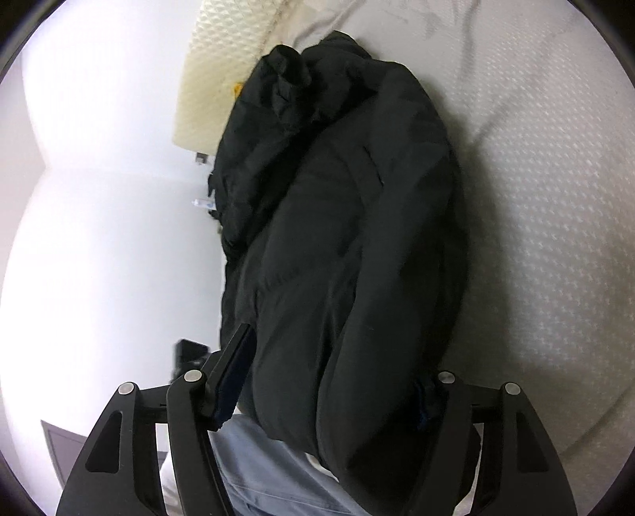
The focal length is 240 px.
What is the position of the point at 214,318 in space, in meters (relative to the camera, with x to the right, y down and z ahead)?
(-0.692, 0.369, 1.529)

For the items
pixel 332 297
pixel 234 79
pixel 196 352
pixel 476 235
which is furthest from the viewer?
pixel 234 79

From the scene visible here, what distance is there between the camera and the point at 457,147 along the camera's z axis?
148 mm

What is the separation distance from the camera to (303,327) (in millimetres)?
206

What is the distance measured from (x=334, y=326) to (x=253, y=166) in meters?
0.272

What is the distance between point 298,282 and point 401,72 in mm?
226

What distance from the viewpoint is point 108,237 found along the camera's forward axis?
1289 mm

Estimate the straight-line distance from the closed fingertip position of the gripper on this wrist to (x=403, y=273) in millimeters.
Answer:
57

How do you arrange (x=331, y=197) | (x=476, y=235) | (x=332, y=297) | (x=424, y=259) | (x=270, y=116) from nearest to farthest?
(x=424, y=259) < (x=476, y=235) < (x=332, y=297) < (x=331, y=197) < (x=270, y=116)

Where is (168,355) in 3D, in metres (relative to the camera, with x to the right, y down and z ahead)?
(-0.945, 0.586, 1.281)

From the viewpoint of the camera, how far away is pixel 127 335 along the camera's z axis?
1.175 meters

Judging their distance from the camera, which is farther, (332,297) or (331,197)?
(331,197)

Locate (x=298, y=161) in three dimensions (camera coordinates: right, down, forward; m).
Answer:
(-0.024, -0.148, 0.325)

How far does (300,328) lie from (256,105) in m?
0.296

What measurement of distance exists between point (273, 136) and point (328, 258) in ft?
0.686

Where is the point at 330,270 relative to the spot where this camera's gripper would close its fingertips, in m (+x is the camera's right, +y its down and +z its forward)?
(0.012, -0.032, 0.075)

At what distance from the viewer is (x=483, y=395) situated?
0.222ft

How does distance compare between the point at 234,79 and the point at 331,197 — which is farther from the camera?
the point at 234,79

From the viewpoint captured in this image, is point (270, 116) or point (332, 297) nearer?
point (332, 297)

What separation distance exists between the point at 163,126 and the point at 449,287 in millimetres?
1799

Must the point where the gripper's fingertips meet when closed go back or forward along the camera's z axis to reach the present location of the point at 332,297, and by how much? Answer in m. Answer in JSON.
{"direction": "forward", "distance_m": 0.062}

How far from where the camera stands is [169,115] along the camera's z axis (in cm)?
112.7

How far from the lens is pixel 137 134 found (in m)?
1.190

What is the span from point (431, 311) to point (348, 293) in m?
0.086

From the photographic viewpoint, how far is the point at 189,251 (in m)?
1.604

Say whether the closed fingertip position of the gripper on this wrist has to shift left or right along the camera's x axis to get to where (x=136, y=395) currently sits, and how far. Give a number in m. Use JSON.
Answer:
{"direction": "left", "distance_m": 0.067}

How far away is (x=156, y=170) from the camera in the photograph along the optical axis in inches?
61.76
